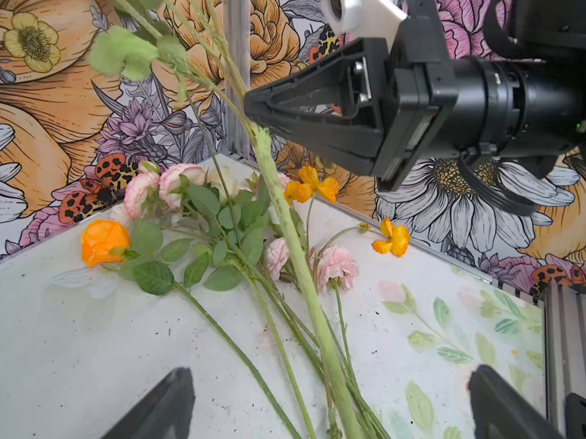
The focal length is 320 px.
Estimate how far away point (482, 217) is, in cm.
60.3
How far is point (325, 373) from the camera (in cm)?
38.1
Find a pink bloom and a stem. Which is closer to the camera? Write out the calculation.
Pink bloom: pixel (192, 171), depth ≈ 49.7 cm
Stem: pixel (311, 430), depth ≈ 34.4 cm
Comparison: 34.4 < 49.7
Closer to the camera: stem
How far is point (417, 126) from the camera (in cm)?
16.2
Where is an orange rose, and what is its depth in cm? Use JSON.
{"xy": [105, 235], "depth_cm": 45.1}
